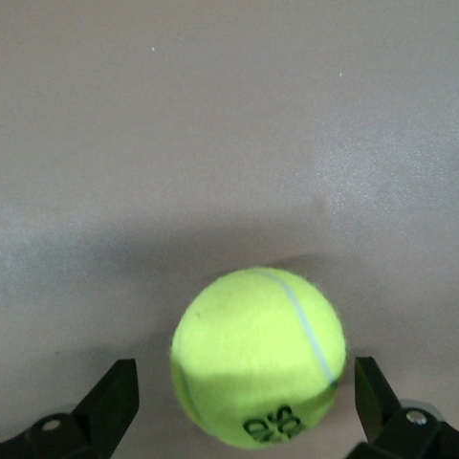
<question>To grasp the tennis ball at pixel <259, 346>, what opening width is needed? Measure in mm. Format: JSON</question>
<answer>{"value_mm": 70}</answer>
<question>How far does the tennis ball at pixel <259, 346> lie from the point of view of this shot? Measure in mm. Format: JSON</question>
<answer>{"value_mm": 132}</answer>
